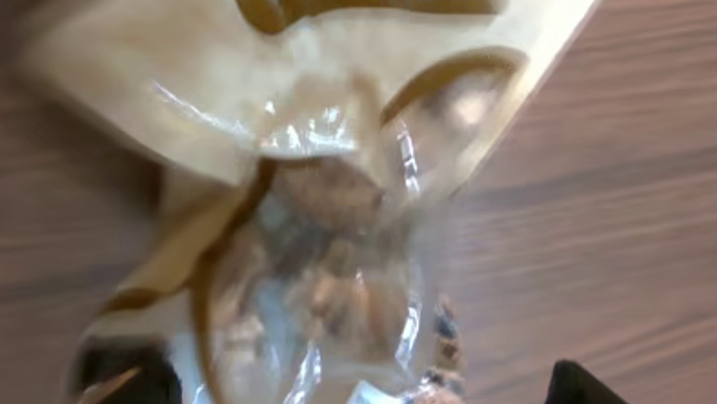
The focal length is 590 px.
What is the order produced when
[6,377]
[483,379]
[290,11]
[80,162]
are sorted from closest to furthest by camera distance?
[290,11]
[80,162]
[6,377]
[483,379]

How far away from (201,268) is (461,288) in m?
0.124

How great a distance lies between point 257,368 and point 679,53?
161 mm

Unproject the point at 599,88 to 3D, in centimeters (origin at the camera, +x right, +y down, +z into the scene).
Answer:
(7.8, -3.7, 18.9)

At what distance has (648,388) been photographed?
0.283 meters

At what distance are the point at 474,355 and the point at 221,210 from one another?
15.2 centimetres

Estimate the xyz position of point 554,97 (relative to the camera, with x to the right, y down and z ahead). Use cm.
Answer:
(6.2, -3.4, 18.8)

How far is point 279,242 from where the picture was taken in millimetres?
134

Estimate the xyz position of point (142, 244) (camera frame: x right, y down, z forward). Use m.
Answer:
(-0.071, 0.014, 0.194)

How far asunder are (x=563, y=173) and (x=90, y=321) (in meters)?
0.174

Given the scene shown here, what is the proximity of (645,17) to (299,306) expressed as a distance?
13.6 cm

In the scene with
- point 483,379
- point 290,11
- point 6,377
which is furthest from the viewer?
point 483,379

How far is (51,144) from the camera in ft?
0.559

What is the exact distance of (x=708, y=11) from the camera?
18.1cm

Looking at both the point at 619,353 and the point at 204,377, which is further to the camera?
the point at 619,353

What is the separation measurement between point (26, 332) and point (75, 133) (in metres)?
0.082

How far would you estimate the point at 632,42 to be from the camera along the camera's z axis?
0.599ft

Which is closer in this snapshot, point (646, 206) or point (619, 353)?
point (646, 206)

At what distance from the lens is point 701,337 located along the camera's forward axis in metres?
0.269

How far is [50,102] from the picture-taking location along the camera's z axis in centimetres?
16.4

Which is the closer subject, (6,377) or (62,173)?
(62,173)

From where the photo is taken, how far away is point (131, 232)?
0.624 ft

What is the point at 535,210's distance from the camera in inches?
8.37
